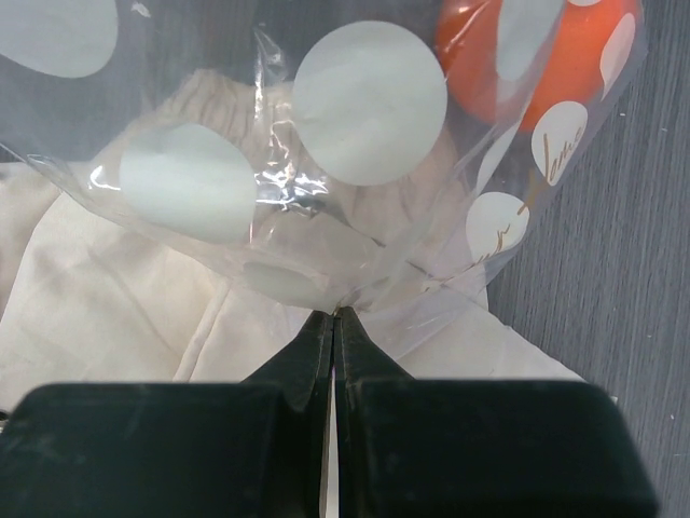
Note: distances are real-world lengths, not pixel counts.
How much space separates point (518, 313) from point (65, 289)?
0.710 feet

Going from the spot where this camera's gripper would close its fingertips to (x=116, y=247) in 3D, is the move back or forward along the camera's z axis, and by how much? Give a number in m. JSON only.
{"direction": "forward", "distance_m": 0.021}

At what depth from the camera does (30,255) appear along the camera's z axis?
0.543 feet

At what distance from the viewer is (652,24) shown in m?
0.234

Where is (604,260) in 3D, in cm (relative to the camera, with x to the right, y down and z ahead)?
(14.8, -0.2, 23.4)

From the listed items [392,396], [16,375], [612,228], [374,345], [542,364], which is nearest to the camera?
[392,396]

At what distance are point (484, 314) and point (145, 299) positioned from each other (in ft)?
0.499

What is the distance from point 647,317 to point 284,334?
0.207 meters

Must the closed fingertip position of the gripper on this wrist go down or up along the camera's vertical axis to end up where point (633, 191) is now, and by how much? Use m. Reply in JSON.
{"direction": "up", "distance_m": 0.058}

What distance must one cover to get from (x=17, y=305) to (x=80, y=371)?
3.5 centimetres

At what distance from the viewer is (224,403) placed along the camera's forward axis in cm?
3.4

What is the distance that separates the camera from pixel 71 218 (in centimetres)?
16.5

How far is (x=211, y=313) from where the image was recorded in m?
0.181

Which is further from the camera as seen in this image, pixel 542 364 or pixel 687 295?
pixel 687 295

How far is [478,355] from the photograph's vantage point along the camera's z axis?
0.195 m

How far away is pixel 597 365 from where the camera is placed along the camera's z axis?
0.235m

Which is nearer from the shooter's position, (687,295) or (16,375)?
(16,375)

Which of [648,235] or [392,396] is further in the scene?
[648,235]

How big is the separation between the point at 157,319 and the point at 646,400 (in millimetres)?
266

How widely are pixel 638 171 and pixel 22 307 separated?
1.018ft

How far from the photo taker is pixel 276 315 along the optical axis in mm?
184

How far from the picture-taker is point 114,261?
6.79 inches

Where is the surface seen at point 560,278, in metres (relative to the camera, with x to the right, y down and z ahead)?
(0.121, 0.008, 0.231)

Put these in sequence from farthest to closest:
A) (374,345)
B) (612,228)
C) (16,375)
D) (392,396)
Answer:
1. (612,228)
2. (16,375)
3. (374,345)
4. (392,396)

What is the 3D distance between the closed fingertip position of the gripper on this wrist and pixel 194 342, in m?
0.069

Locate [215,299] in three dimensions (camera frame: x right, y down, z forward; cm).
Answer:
(-5.3, 1.5, 18.0)

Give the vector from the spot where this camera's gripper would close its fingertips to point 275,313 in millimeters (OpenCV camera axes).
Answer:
(-26, 4, 35)
